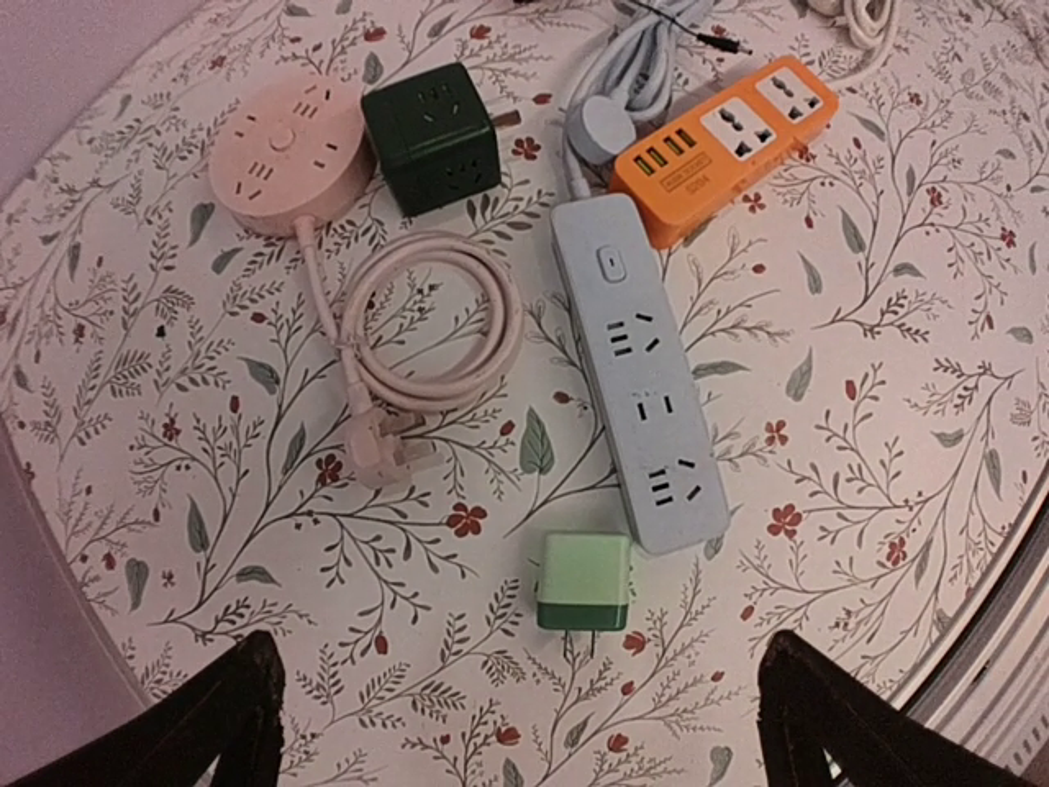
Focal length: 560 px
- If your eyes travel down the frame, which of the grey power strip or the dark green cube adapter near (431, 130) is the final one they meet?
- the grey power strip
- Splitting the picture with one vertical line so the dark green cube adapter and the grey power strip land on different sides, which side gets the dark green cube adapter: right or left?
- left
- Pushing the dark green cube adapter in a straight line until it touches the grey power strip: which way does the dark green cube adapter travel in the camera's view, left or right?
- right
